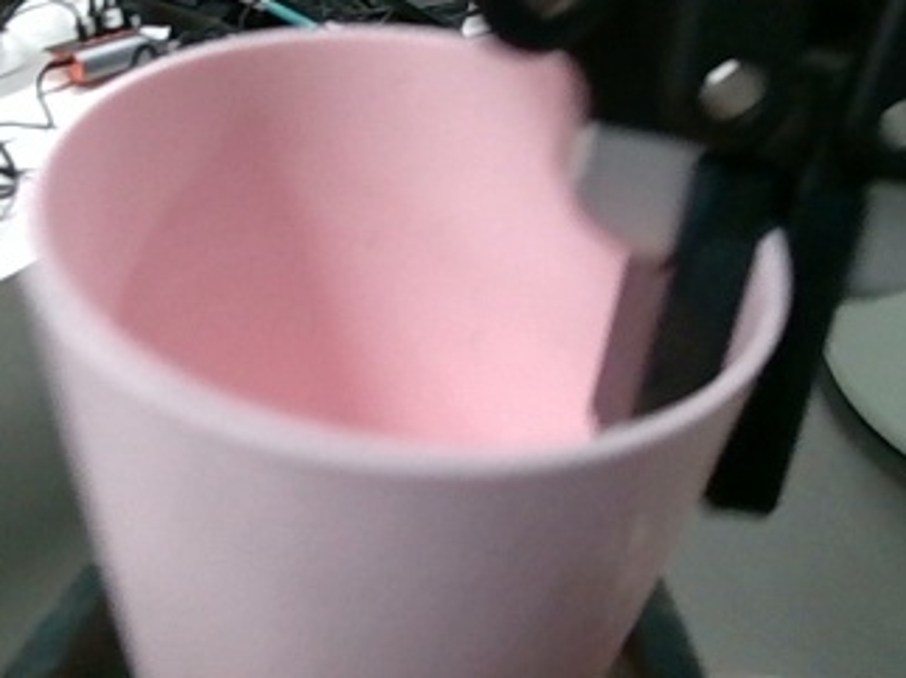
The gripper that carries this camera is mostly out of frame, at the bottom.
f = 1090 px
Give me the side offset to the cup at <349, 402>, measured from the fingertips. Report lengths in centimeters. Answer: I'd say 0.3 centimeters left.
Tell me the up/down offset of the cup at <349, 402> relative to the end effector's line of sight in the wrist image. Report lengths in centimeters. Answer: It's 3.9 centimeters up.
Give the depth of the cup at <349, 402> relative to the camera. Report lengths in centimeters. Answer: 16.0 centimeters or so.
